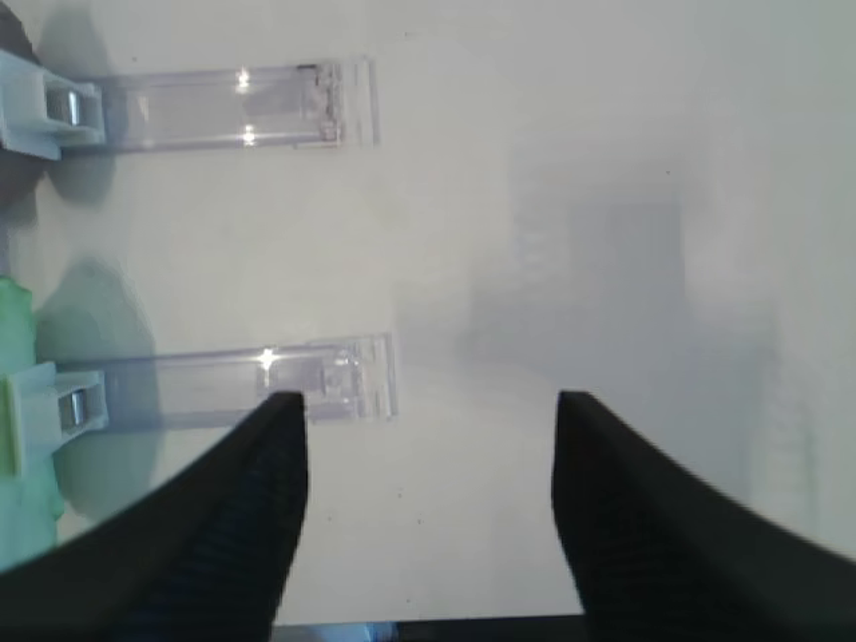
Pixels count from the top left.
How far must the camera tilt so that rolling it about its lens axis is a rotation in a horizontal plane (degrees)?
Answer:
5
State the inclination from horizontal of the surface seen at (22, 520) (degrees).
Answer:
86
